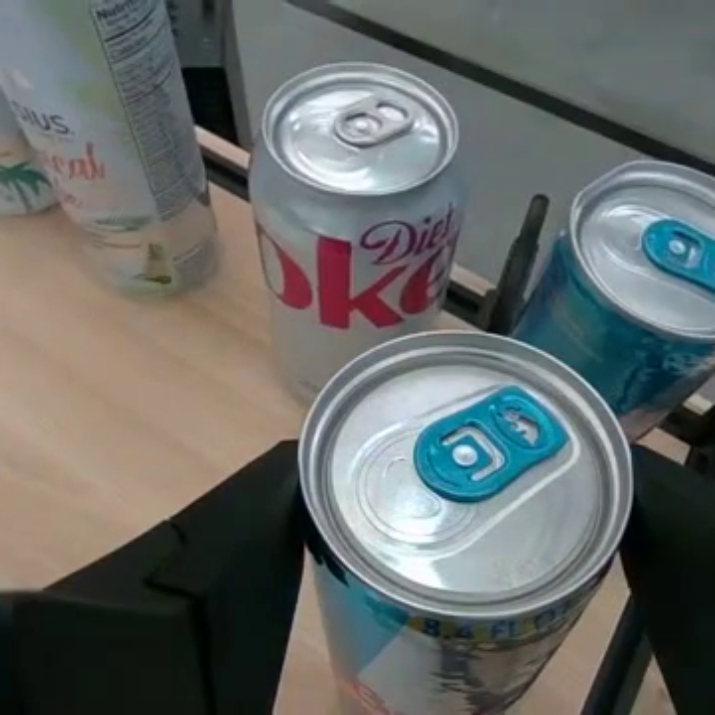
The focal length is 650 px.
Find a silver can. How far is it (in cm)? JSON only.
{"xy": [356, 187], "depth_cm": 17.5}
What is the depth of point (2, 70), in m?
0.195
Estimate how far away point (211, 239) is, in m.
0.293
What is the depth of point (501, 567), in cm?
9.2
